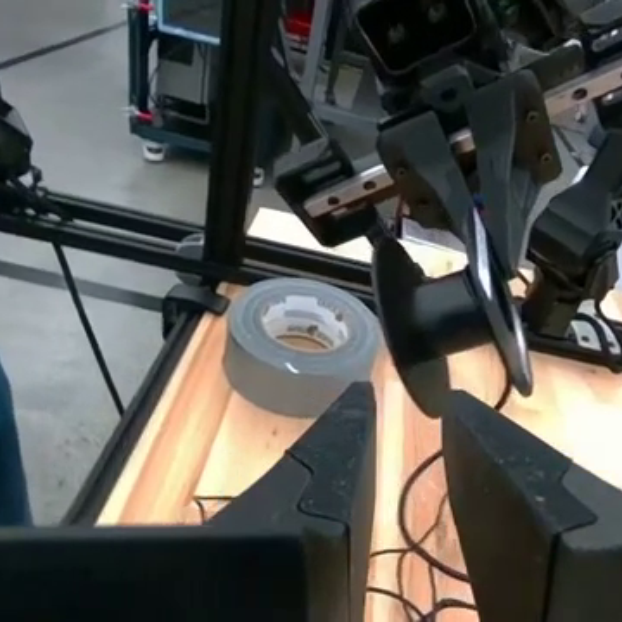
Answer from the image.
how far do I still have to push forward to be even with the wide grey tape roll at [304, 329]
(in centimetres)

Roughly 40.2 centimetres.

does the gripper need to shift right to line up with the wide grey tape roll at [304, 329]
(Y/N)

N.

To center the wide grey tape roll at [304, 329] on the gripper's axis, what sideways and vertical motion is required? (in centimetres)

6.3 centimetres to the left, 14.7 centimetres down.

